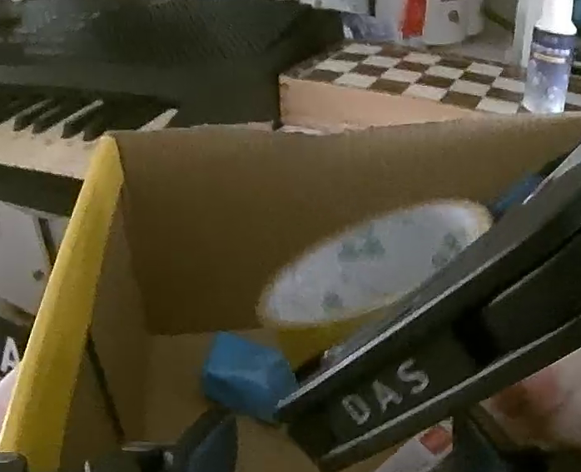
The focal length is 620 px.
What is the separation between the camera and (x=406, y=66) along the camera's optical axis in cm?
53.8

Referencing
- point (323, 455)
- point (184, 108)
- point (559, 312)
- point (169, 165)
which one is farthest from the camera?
point (184, 108)

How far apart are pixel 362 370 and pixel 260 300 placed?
0.196 meters

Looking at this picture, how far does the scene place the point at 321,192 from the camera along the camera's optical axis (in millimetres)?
277

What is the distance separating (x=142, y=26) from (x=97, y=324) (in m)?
0.527

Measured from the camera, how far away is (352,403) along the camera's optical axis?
117 mm

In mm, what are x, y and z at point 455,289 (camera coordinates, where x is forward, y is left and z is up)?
(100, -27, -9)

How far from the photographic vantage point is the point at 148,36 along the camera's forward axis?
2.059ft

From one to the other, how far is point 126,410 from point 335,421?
0.137 metres

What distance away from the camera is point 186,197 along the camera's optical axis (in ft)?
0.898

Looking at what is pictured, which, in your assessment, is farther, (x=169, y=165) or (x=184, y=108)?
(x=184, y=108)

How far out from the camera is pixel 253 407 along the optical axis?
26.3 centimetres

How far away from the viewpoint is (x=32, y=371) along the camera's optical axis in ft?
0.466

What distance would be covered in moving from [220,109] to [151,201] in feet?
0.885

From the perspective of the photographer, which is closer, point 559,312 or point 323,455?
point 559,312

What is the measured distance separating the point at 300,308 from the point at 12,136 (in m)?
0.412

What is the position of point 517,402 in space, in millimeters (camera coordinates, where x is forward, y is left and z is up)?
(188, -73, -54)

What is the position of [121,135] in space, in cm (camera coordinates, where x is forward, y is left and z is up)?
(25.8, 7.3, 4.3)

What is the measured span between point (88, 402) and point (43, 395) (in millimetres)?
39

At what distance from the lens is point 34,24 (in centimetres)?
71.8

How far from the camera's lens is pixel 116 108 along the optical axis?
549mm

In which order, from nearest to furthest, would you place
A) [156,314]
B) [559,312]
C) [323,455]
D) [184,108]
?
[559,312], [323,455], [156,314], [184,108]

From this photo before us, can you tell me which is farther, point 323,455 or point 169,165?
point 169,165
